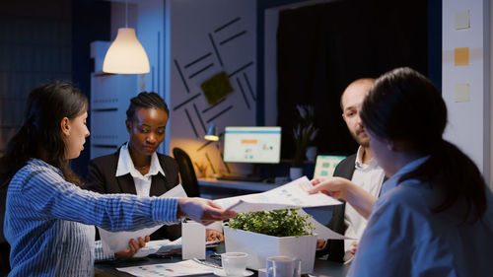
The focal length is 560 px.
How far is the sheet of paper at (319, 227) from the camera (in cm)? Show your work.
Edge pixels: (298, 208), (352, 239)
Physical size ≈ 22.1 cm
Size in the image = sqrt((352 - 298)^2 + (239 - 208)^2) = 62 px
Depth = focal length * physical size / size in the image = 560 * 22.1 / 62 = 199.6 cm
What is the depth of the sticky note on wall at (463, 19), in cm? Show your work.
Edge pixels: (462, 10), (462, 29)
Physical size ≈ 10.3 cm
Size in the image = 29 - 10 = 19 px
Depth = focal length * physical size / size in the image = 560 * 10.3 / 19 = 303.6 cm
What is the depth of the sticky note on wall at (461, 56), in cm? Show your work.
Edge pixels: (461, 47), (461, 66)
Physical size ≈ 10.1 cm
Size in the image = 66 - 47 = 19 px
Depth = focal length * physical size / size in the image = 560 * 10.1 / 19 = 297.7 cm
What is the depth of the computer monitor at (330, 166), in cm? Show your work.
Edge pixels: (316, 157), (346, 157)
Physical size ≈ 26.3 cm
Size in the image = 346 - 316 = 30 px
Depth = focal length * physical size / size in the image = 560 * 26.3 / 30 = 490.9 cm
